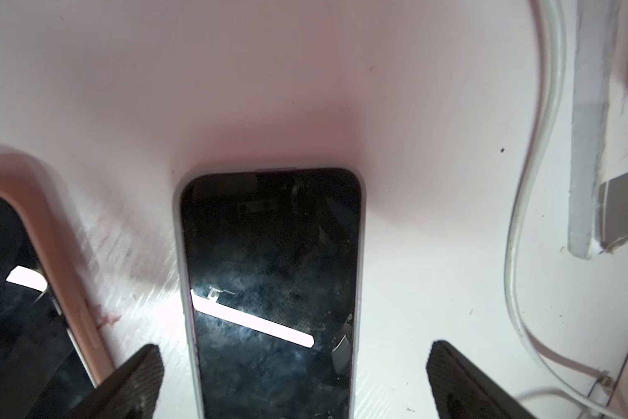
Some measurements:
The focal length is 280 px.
**Question:** Measure the gap from the fingertips to the grey phone at 270,273.
**Answer:** 3.0 centimeters

